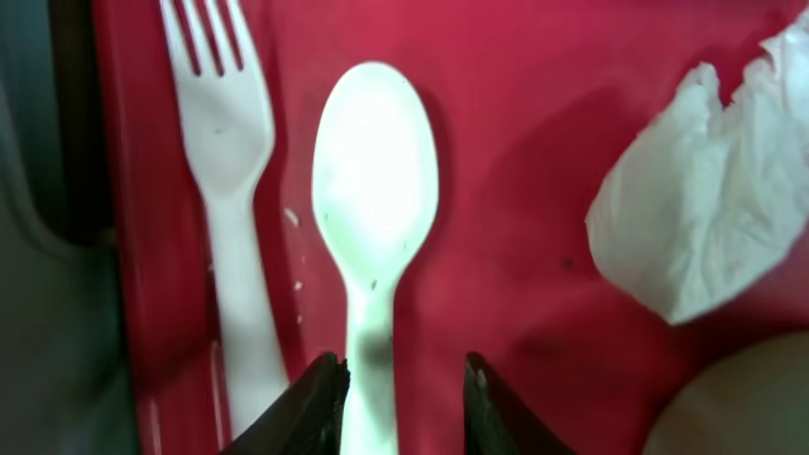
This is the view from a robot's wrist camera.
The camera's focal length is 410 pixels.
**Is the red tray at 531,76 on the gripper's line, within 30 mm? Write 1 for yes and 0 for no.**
0

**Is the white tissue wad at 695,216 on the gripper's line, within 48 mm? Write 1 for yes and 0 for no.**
0

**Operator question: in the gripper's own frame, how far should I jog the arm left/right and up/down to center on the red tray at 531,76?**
35 mm right, 61 mm up

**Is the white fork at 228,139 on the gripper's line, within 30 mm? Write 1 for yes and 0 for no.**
0

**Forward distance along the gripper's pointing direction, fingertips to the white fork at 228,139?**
40 mm

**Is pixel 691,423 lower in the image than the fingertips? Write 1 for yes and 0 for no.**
1

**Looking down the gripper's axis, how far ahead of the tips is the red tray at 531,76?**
48 mm

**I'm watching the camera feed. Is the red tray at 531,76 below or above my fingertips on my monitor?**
above

